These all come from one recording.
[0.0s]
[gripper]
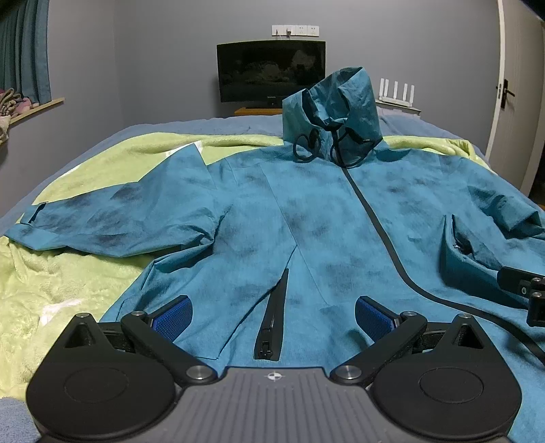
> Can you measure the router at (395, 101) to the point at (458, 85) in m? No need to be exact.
0.8 m.
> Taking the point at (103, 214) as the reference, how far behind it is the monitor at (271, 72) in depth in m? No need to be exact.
1.4 m.
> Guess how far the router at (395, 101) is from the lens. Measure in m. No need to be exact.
1.9 m.
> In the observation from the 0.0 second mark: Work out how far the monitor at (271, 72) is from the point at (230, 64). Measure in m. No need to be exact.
0.4 m.
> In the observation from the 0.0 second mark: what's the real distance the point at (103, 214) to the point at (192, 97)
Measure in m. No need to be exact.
2.3 m.
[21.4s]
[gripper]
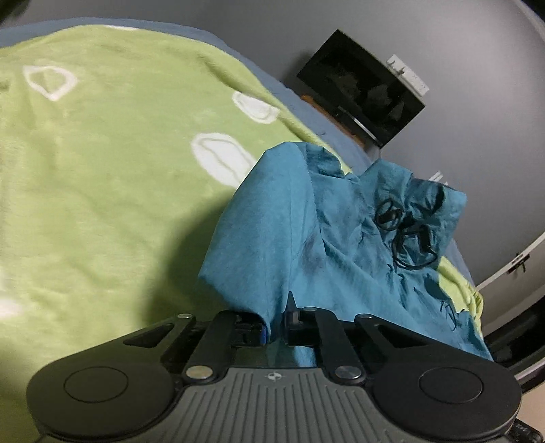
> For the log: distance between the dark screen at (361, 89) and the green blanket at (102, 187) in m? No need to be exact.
2.0 m.
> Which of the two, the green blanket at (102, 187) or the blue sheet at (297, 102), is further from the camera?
The blue sheet.
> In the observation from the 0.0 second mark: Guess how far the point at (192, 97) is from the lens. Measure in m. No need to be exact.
2.2 m.
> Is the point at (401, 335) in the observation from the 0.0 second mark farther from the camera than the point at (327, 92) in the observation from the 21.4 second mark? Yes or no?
No.
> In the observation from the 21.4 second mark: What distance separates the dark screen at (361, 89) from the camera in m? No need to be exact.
1.7 m.
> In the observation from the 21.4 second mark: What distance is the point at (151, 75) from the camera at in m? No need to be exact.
0.3 m.
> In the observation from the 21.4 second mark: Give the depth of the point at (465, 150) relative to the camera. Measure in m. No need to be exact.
1.7 m.
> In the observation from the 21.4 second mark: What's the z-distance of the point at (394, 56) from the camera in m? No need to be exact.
1.6 m.
